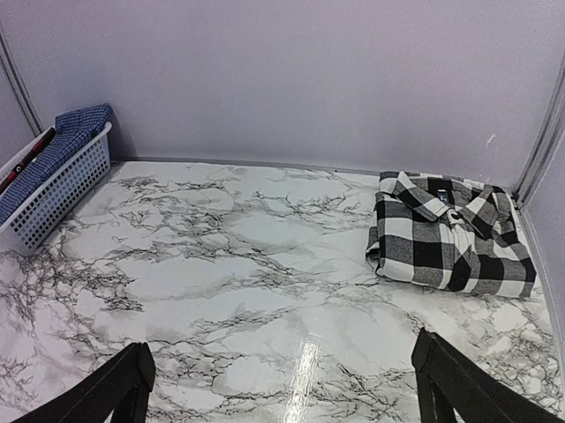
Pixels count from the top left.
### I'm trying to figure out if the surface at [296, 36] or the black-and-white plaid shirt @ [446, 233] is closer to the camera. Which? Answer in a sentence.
The black-and-white plaid shirt @ [446, 233] sits closer.

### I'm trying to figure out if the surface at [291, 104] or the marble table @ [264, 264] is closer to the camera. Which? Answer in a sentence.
The marble table @ [264, 264] sits closer.

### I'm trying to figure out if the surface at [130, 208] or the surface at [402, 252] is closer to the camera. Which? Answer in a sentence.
The surface at [402, 252] sits closer.

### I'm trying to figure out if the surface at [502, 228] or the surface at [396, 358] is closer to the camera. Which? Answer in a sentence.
The surface at [396, 358] sits closer.

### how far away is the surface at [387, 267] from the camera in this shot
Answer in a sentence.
The camera is 33.0 cm from the surface at [387, 267].

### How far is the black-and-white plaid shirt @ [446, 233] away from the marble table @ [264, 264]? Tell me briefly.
Around 24.3 cm.

